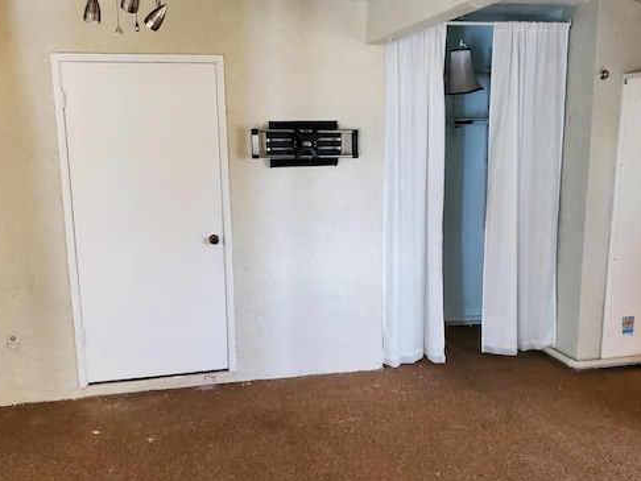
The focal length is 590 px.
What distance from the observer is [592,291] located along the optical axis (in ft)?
12.5

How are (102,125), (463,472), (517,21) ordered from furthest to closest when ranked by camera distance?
(517,21)
(102,125)
(463,472)

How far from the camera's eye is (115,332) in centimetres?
350

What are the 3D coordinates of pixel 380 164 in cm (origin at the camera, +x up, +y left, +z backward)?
(47, -37, -369)

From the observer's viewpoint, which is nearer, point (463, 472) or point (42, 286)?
point (463, 472)

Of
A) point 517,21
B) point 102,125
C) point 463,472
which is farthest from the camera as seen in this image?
point 517,21

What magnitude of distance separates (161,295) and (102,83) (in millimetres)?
1235

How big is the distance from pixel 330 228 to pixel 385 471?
1.53 m

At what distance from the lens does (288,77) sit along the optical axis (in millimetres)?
3501

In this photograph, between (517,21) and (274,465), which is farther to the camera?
(517,21)

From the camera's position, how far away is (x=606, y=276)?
3.78 m

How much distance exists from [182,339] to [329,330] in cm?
91

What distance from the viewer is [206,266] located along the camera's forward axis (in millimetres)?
3550

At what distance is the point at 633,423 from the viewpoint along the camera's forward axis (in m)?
3.09

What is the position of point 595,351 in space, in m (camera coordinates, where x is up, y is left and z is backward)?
(-0.73, -1.80, -3.86)

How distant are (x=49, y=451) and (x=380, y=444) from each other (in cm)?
163

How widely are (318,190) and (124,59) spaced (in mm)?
1306

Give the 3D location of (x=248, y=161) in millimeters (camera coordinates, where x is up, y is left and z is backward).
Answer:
(464, 422, -3509)

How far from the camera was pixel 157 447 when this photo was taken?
2.94 meters

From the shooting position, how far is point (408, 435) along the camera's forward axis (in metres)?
3.00

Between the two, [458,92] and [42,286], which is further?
[458,92]

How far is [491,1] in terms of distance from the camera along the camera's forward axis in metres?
2.31

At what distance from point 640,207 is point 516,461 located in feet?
6.33
